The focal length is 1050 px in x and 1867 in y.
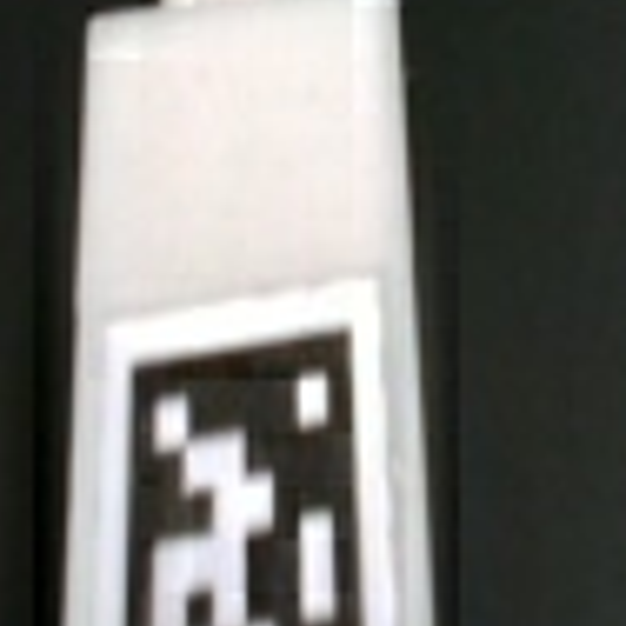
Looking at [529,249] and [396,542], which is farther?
[529,249]

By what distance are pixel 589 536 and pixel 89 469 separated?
5.9cm

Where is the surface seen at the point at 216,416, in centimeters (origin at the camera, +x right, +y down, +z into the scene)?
(-0.8, 0.5, 9.2)

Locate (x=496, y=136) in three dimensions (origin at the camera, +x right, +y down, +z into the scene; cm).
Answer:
(2.4, -1.3, 13.7)

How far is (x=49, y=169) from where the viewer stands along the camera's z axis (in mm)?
142

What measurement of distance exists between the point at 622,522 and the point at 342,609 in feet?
0.16

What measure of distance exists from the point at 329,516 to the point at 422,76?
0.197ft

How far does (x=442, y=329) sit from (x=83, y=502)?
2.07 inches

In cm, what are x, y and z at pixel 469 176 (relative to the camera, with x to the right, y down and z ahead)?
(2.0, -1.0, 13.6)

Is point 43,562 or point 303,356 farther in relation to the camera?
point 43,562

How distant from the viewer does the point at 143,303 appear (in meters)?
0.10

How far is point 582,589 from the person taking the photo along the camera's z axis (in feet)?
0.39

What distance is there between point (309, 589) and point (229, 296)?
0.69 inches

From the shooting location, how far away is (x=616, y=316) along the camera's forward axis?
128 mm

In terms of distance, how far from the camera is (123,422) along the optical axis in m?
0.09

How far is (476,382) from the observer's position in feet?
0.42

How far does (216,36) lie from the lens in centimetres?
10.4

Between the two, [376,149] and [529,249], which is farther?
[529,249]

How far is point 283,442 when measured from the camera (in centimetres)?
9.1

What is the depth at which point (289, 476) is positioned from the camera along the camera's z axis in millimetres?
90
